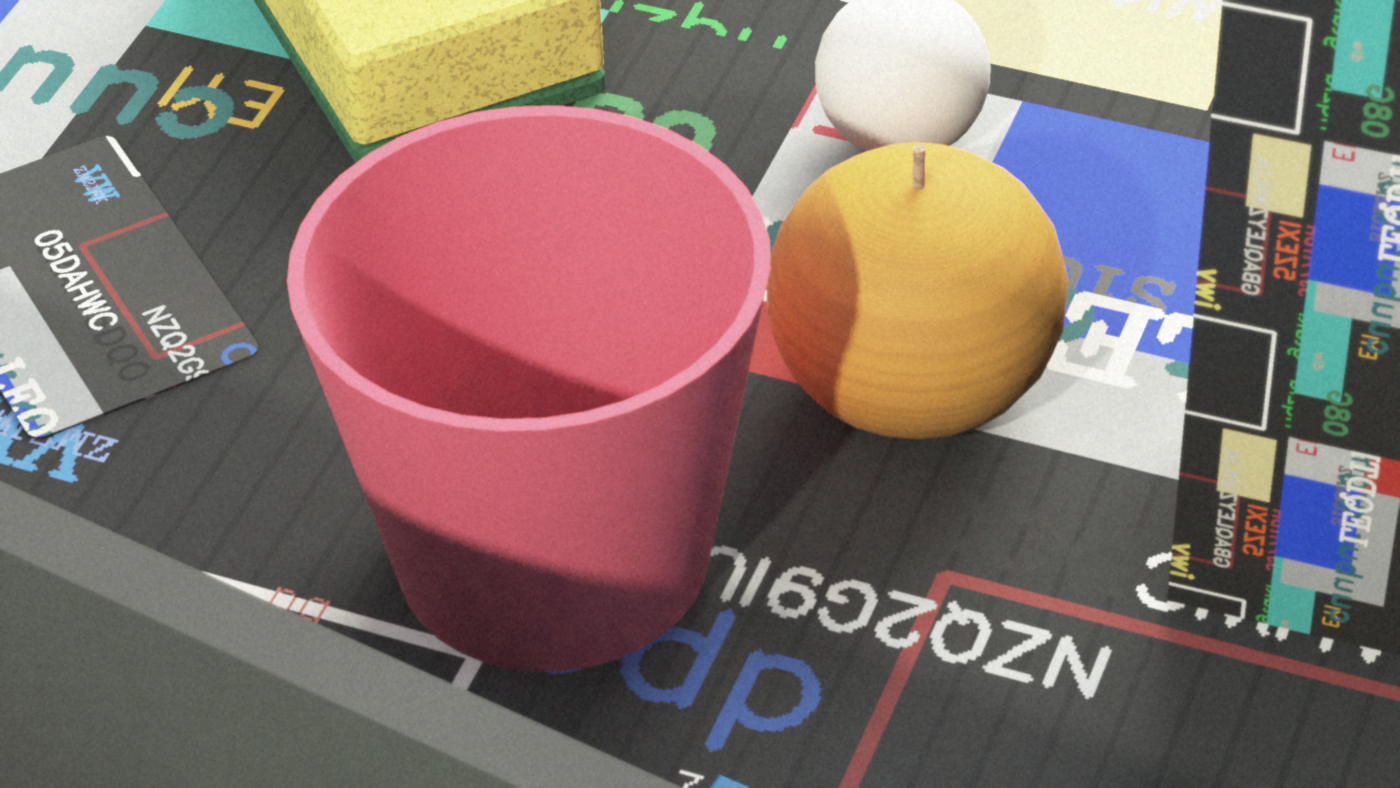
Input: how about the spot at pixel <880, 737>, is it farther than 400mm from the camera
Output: Yep.
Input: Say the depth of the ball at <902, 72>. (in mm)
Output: Approximately 800mm.
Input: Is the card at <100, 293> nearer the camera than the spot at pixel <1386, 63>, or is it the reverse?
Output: The spot at pixel <1386, 63>.
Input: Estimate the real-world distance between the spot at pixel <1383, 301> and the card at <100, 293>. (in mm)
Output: Approximately 297mm.
